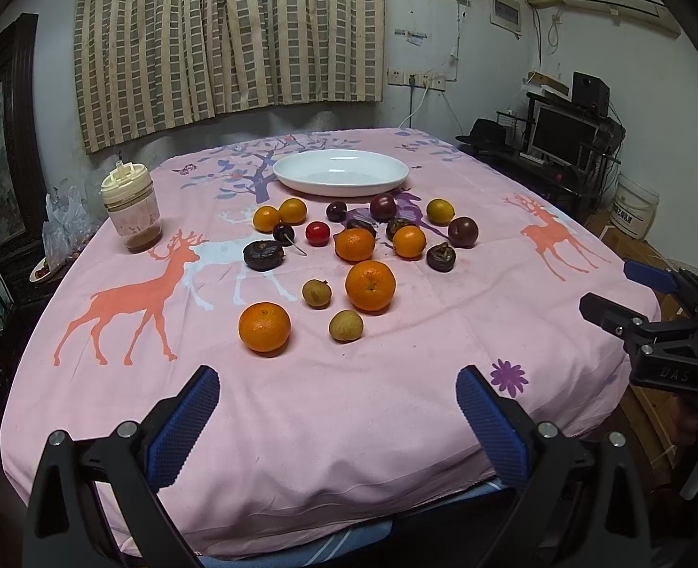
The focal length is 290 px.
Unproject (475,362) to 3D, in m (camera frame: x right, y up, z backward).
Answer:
(0.097, -0.059, -0.201)

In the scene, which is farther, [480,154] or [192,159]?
[480,154]

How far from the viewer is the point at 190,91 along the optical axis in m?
0.83

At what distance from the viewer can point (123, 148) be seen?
950mm

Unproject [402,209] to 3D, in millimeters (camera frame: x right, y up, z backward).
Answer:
(83, 114, -432)

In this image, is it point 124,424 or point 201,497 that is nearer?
point 124,424

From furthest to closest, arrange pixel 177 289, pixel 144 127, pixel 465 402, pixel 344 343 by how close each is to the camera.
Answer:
pixel 144 127 > pixel 177 289 > pixel 344 343 > pixel 465 402

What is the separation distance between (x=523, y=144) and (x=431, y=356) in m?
1.80

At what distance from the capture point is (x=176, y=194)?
0.49m

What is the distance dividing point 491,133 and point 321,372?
1.49 meters

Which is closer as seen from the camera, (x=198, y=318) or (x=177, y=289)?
(x=198, y=318)

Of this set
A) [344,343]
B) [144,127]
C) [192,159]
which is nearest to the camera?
[344,343]

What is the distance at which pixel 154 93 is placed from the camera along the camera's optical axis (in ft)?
2.76

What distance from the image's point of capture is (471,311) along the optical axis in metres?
0.24

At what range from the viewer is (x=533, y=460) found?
2.19 inches

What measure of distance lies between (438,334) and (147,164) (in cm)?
145.3

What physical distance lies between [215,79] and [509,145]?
1.44 metres

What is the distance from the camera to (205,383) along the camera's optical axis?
0.09m

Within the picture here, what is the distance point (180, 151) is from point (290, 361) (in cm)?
132.4

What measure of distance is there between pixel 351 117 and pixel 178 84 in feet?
2.69

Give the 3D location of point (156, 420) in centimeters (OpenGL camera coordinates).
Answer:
(-5.8, -4.1, -6.6)

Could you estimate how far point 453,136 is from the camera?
4.619 ft

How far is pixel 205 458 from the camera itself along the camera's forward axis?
14.1 cm
